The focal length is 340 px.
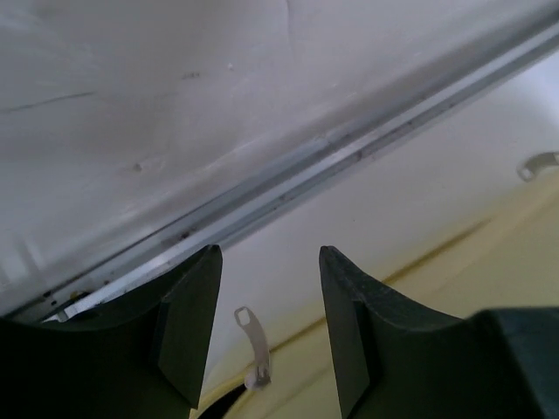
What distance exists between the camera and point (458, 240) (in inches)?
12.34

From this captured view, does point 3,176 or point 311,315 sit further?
point 311,315

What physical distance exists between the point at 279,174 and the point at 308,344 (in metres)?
0.16

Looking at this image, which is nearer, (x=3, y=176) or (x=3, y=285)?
(x=3, y=176)

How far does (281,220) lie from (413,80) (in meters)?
0.17

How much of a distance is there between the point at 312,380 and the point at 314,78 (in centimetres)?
26.2

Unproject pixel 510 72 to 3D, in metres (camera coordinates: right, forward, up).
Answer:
(0.211, 0.311, 0.131)

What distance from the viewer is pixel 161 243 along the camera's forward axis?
0.31 meters

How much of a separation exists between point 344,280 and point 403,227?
23.2cm

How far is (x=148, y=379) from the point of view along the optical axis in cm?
7.3

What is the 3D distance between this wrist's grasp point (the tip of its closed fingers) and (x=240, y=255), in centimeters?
16.6

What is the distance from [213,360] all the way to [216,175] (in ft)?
0.56

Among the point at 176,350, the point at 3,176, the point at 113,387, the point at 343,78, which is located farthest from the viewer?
the point at 343,78

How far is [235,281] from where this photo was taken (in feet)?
1.02

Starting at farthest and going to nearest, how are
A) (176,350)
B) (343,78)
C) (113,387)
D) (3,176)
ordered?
1. (343,78)
2. (3,176)
3. (176,350)
4. (113,387)

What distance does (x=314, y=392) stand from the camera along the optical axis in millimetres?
313

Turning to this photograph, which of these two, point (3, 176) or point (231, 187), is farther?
point (231, 187)

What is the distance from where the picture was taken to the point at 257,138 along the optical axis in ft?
0.93

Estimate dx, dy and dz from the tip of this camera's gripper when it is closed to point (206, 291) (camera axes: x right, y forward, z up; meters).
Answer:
(-0.022, -0.025, -0.012)

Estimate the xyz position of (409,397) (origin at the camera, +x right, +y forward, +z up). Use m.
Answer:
(0.021, 0.055, -0.030)

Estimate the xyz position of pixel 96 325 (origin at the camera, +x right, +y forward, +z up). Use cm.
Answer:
(-3.6, 6.5, -2.1)

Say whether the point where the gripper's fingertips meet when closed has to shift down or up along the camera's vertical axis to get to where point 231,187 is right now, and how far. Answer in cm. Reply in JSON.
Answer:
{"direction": "up", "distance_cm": 4.1}

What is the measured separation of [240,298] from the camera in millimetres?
313

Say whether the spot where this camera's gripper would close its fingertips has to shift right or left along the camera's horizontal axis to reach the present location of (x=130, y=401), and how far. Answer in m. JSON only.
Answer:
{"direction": "left", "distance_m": 0.025}

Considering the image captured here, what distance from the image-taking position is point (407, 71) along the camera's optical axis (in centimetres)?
29.6

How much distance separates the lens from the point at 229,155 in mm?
284

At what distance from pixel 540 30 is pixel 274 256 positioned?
12.76 inches
